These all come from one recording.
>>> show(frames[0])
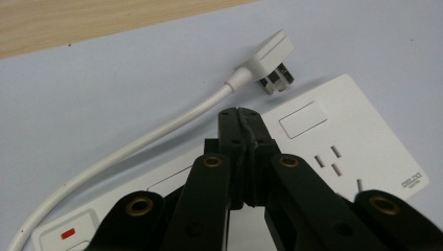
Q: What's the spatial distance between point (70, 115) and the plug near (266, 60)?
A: approx. 143 mm
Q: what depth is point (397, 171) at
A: approx. 136 mm
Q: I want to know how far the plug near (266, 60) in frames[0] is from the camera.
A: approx. 146 mm
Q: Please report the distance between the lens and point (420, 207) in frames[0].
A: approx. 152 mm
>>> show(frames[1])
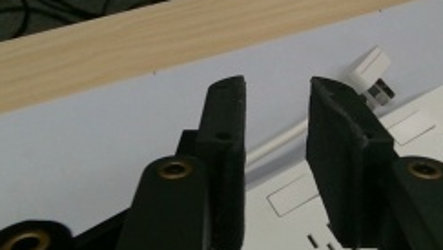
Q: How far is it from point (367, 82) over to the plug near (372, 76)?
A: approx. 7 mm
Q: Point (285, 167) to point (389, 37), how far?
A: approx. 148 mm
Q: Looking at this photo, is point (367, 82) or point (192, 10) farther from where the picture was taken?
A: point (192, 10)
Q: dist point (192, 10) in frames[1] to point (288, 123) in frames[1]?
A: approx. 160 mm
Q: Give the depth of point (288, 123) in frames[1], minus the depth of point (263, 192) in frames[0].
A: 198 mm
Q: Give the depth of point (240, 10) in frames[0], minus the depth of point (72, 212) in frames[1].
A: -53 mm
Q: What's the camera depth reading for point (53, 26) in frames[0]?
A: approx. 209 mm
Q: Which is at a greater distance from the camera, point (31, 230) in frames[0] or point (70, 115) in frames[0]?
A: point (70, 115) in frames[0]
